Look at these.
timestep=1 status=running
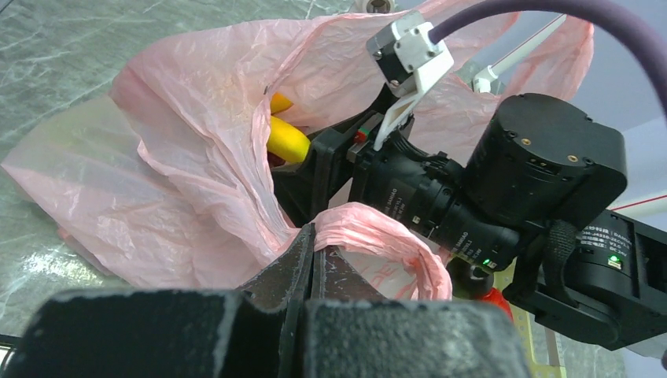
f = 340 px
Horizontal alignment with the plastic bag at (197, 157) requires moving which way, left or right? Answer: left
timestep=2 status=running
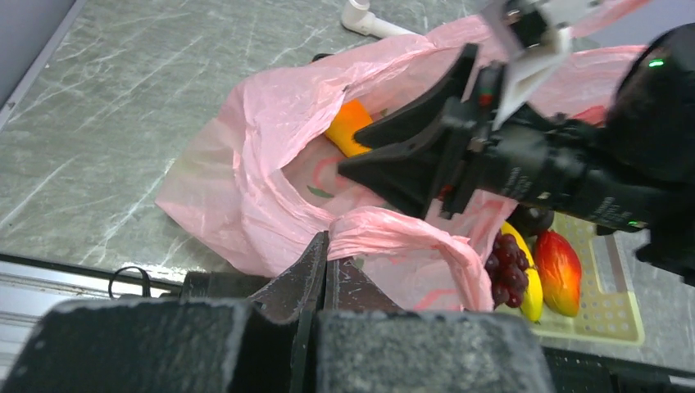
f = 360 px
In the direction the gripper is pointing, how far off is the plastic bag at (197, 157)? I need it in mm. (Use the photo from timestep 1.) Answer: 85 mm
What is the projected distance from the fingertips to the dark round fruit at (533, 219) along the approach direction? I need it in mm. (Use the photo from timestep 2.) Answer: 201 mm
